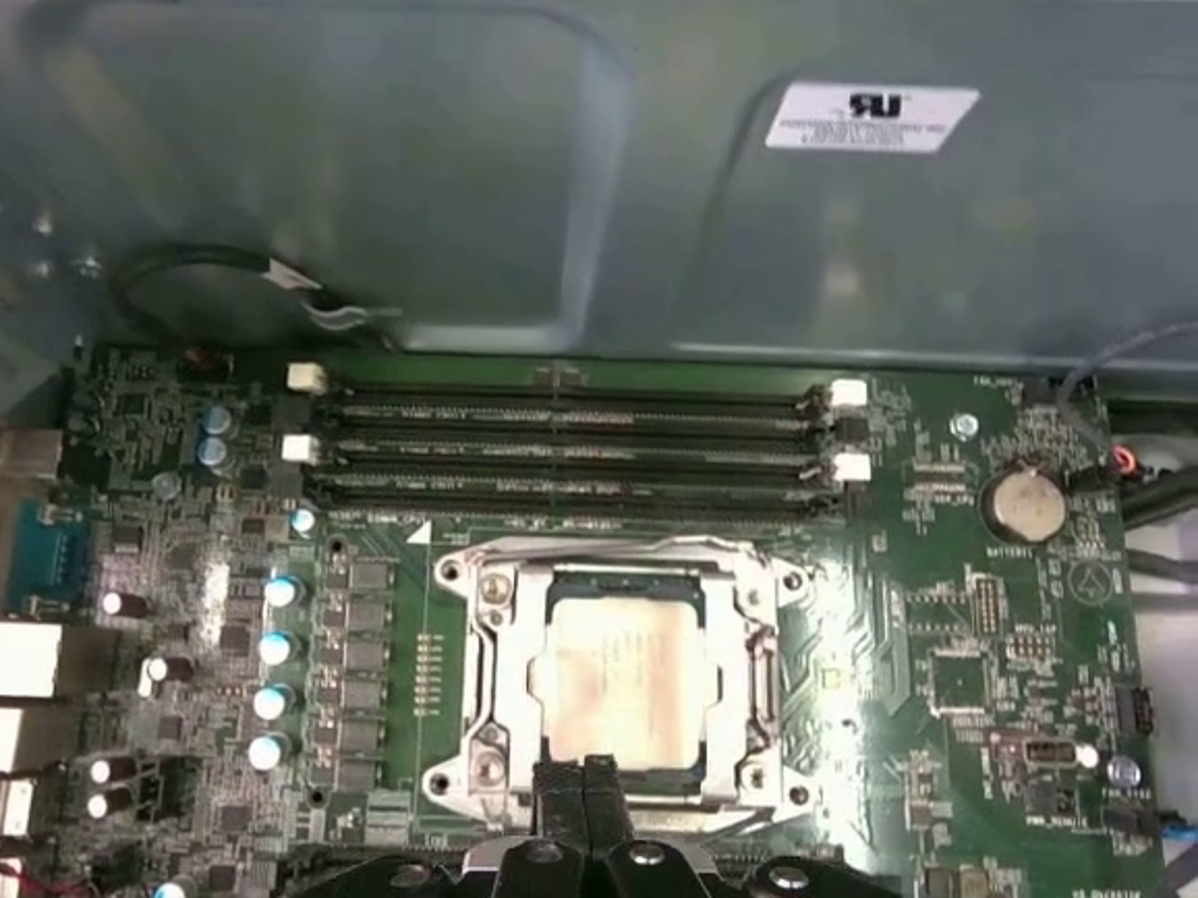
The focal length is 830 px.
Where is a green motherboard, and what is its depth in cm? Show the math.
Location: (942, 726)
Edges: (124, 635), (1137, 670)
Size in pixels = √((1137 − 124)² + (670 − 635)²) = 1014 px
Physical size ≈ 27.7 cm
Distance = focal length × physical size / size in pixels = 830 × 27.7 / 1014 = 22.7 cm
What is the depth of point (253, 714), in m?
0.218
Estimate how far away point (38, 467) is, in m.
0.206
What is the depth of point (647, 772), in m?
0.212
